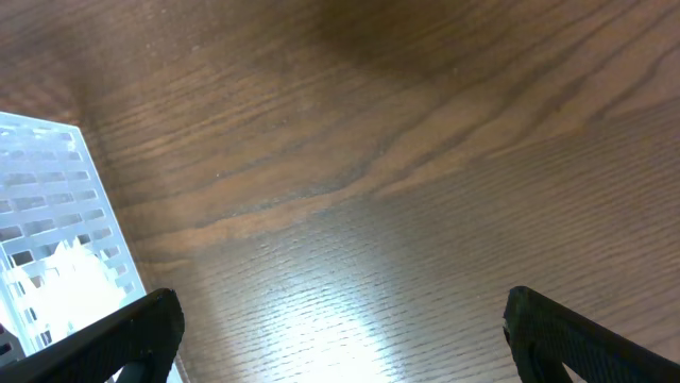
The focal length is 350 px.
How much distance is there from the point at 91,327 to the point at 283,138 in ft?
0.57

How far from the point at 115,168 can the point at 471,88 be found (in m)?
0.25

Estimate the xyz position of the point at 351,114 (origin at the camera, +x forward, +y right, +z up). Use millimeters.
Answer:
(227, 9, 50)

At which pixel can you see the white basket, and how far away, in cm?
(53, 213), 20.0 cm

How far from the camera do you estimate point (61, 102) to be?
0.788 ft

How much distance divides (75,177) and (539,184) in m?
0.31

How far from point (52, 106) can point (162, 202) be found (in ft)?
0.34

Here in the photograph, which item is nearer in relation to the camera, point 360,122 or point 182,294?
point 360,122

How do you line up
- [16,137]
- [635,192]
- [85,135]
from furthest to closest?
[85,135] → [635,192] → [16,137]

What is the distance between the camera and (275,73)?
0.23 meters

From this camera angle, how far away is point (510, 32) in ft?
0.70

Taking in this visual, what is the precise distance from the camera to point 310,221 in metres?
0.24

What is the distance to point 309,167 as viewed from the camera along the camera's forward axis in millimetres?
232

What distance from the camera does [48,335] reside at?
0.17m

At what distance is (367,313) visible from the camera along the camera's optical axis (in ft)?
0.79

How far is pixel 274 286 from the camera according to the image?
0.795 feet

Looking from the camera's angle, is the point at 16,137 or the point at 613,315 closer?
the point at 16,137

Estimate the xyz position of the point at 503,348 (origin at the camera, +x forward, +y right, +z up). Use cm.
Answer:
(23.5, 11.4, -10.9)
